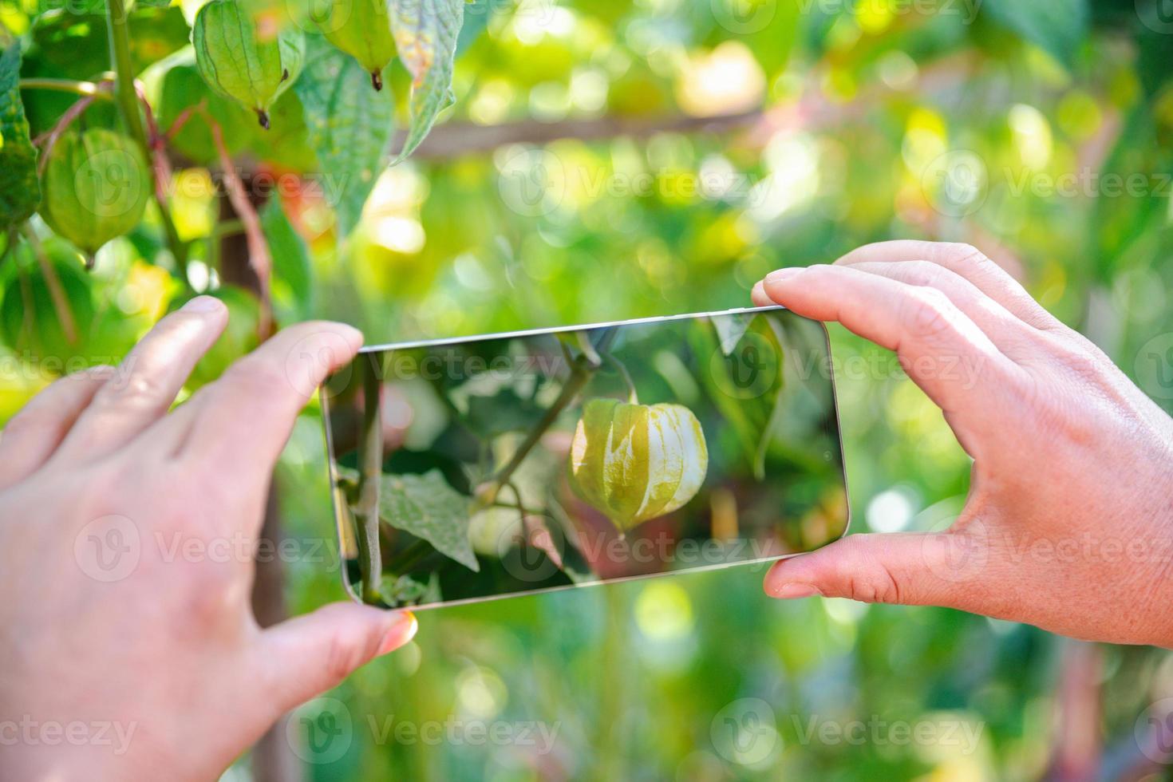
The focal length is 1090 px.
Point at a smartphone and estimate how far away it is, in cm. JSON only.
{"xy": [584, 457], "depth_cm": 33.0}
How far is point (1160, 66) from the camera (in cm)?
42.6
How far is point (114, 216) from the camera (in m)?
0.301
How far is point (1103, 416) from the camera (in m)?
0.313
